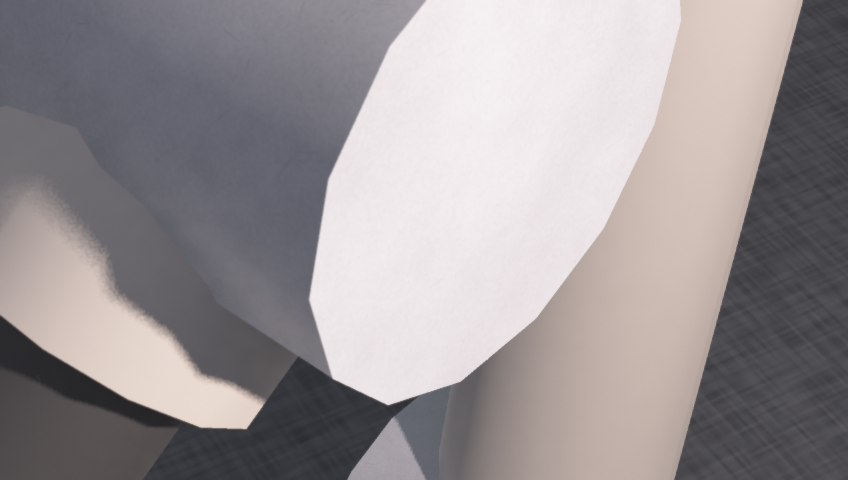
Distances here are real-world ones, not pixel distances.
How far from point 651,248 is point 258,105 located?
0.300m

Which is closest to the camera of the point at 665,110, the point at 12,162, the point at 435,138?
the point at 435,138

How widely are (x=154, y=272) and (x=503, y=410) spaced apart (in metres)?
0.312

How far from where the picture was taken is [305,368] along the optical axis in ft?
3.327

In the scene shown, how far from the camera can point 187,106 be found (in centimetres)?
35.6

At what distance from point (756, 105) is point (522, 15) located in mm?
266

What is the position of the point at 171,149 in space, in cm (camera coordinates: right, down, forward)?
(-4.4, -1.6, 36.2)

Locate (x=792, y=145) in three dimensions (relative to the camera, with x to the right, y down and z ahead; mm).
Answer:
(204, -52, 1143)

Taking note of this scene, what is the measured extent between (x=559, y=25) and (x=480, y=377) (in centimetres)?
31.9

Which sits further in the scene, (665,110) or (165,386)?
(665,110)

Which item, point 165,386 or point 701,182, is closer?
point 165,386

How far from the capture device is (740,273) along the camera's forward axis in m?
1.067

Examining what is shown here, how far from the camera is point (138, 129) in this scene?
366 mm

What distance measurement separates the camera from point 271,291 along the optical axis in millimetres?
361

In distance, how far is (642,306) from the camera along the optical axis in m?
0.643

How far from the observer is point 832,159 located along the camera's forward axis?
44.65 inches

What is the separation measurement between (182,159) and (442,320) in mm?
63

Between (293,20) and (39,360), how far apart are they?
0.092m

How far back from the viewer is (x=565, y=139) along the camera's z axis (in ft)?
1.306

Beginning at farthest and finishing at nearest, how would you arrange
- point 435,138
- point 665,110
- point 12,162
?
point 665,110, point 12,162, point 435,138

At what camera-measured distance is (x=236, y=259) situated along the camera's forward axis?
14.26 inches

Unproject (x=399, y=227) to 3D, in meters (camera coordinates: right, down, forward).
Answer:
(-0.004, -0.002, 0.364)

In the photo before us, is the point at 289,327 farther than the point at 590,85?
No
